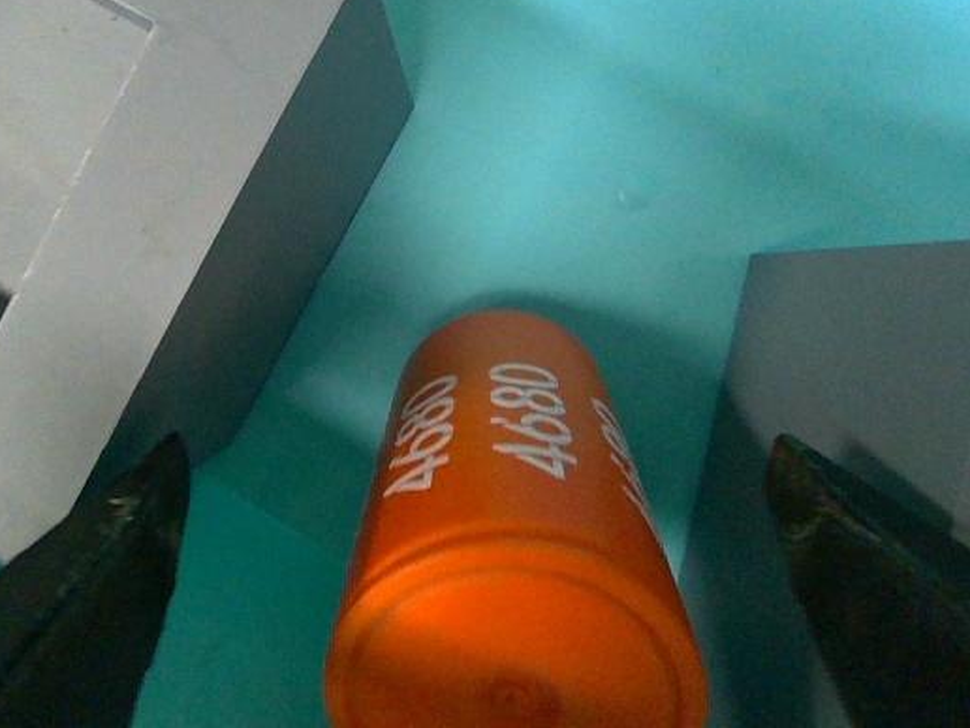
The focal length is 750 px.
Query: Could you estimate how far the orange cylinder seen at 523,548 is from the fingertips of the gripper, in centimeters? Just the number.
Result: 2.3
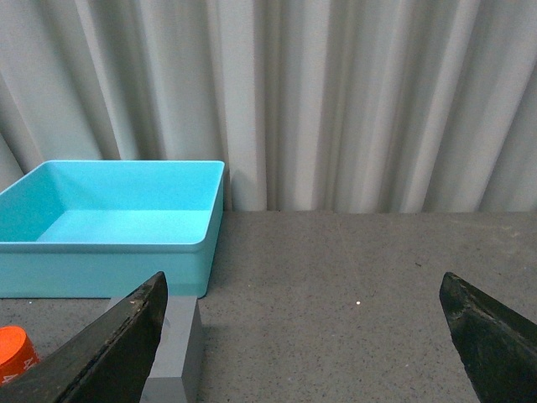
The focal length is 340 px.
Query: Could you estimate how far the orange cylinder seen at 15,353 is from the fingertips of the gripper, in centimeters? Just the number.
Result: 31.1
